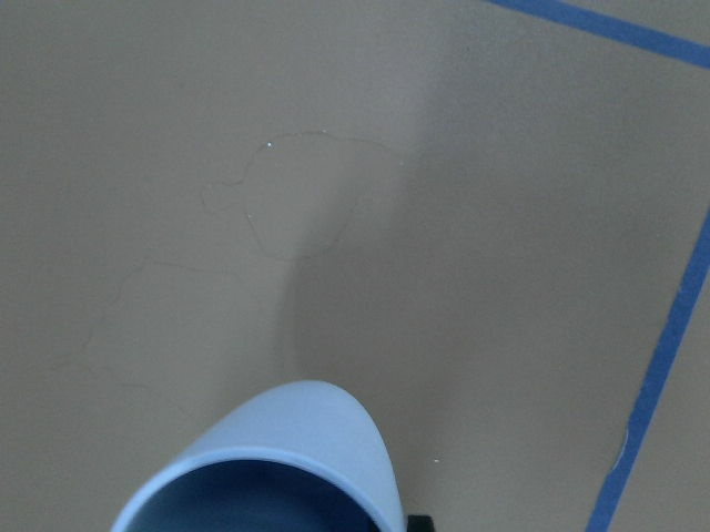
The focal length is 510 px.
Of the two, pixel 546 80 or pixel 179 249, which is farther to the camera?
pixel 179 249

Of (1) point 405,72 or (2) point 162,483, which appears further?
(1) point 405,72

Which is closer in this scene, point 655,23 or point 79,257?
point 655,23

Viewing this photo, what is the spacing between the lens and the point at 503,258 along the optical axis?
0.854 ft

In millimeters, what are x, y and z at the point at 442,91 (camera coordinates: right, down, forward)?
(44, -88, 262)

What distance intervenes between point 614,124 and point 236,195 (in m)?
0.196

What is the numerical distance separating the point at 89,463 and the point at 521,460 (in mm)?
237

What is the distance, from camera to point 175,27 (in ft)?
0.906

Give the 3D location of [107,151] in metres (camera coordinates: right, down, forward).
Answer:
(-0.137, -0.062, 0.282)

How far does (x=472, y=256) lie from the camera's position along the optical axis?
0.262m

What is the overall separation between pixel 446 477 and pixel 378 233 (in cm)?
13.2

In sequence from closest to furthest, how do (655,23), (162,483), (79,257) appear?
1. (162,483)
2. (655,23)
3. (79,257)

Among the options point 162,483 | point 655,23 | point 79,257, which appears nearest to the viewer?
point 162,483

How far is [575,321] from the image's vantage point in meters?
0.257

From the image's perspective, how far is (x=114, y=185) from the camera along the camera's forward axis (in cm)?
28.2

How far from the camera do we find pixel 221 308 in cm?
27.7

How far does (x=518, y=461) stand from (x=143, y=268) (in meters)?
0.224

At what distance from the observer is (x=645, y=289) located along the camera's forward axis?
25.3 centimetres

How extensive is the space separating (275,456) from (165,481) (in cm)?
3.3

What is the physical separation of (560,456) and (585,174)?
0.469 ft

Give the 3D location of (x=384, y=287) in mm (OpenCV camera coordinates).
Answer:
(15, 12, 267)

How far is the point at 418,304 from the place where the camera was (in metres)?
0.266

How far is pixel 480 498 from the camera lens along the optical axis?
0.265 m
